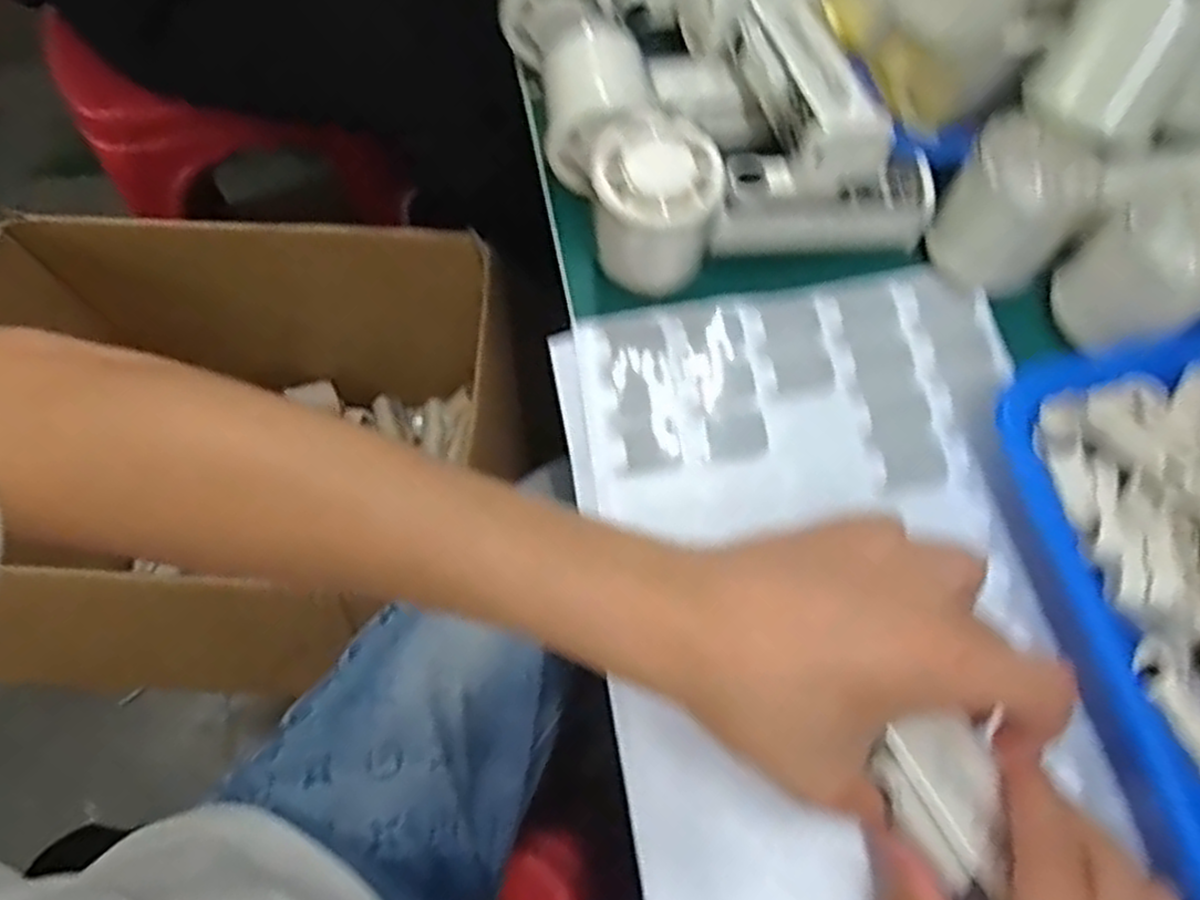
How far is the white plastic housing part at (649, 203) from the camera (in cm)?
37.3
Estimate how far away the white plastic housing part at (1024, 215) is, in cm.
36.3
